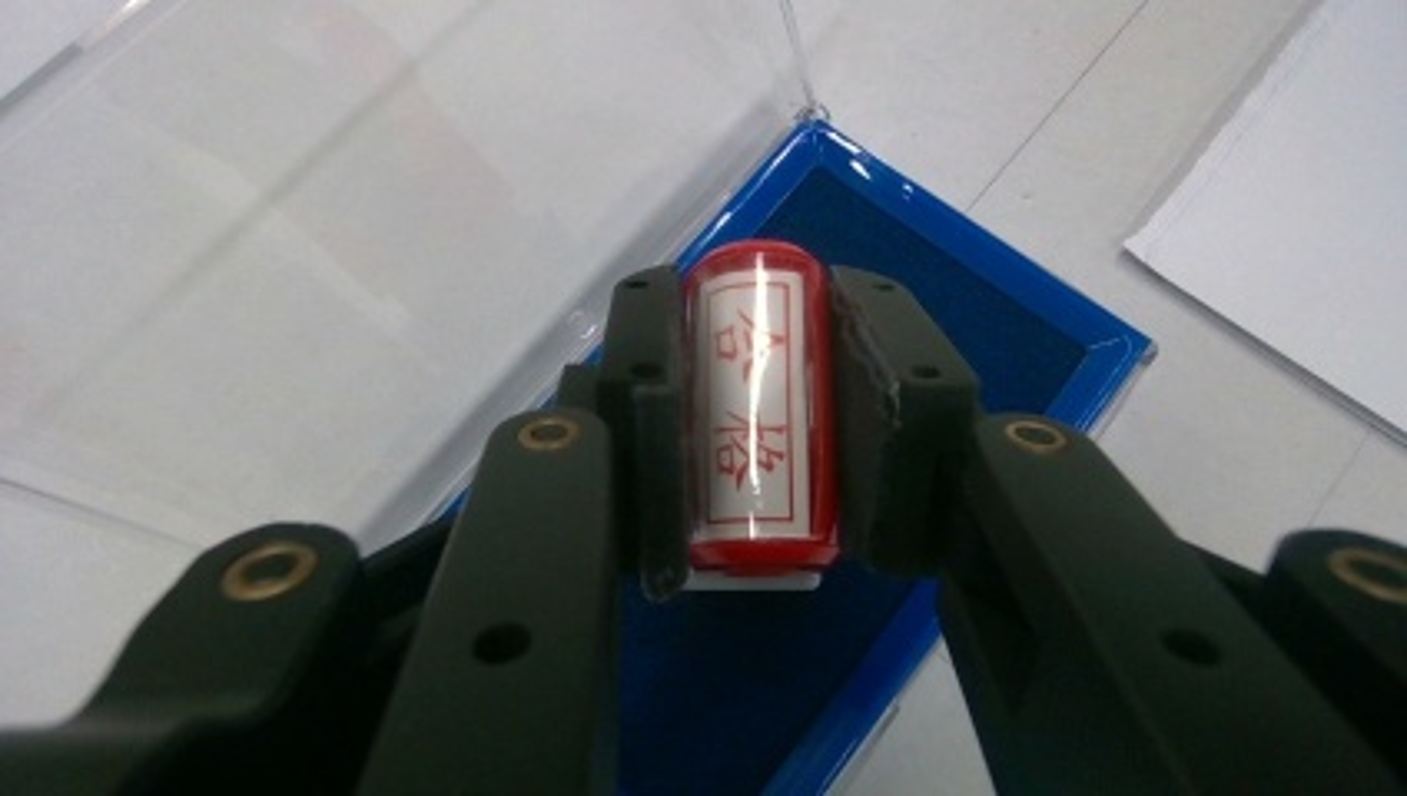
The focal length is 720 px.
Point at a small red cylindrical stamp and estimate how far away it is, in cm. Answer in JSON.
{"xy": [754, 286], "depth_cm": 10.7}
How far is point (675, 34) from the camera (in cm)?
18.1
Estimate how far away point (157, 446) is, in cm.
15.6
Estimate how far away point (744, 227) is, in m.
0.147
